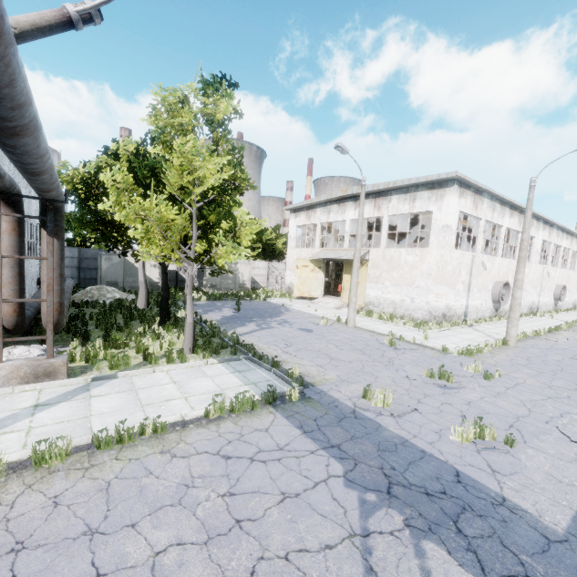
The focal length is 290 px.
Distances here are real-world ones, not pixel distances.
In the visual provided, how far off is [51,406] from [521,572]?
885 cm

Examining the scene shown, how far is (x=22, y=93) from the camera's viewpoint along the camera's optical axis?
106 inches

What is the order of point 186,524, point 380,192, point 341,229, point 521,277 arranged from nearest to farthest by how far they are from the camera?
1. point 186,524
2. point 521,277
3. point 380,192
4. point 341,229

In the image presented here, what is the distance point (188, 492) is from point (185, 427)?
6.06 ft

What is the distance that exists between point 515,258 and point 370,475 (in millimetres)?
30011

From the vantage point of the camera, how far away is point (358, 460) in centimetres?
548

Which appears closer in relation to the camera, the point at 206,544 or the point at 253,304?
the point at 206,544

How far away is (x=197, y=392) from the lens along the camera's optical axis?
7725 millimetres

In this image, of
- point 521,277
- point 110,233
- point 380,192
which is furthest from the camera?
point 380,192

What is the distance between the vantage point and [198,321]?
53.3 ft

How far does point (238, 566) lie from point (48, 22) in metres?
7.42

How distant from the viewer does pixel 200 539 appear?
373 cm

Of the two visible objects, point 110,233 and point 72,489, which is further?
point 110,233

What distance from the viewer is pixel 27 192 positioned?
17.4 meters

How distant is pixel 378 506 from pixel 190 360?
7524 mm

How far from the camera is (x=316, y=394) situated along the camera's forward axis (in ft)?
26.9

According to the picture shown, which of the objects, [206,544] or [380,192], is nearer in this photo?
[206,544]

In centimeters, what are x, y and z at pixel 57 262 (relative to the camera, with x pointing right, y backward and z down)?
(-717, -905, -79)

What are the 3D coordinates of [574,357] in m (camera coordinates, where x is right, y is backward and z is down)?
(13.95, -14.23, 3.38)

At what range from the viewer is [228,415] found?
6.76 metres

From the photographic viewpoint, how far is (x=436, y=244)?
20.1 meters

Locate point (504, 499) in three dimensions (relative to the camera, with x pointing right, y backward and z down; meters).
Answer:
(3.54, -4.77, 3.46)

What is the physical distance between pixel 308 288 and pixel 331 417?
74.7 ft
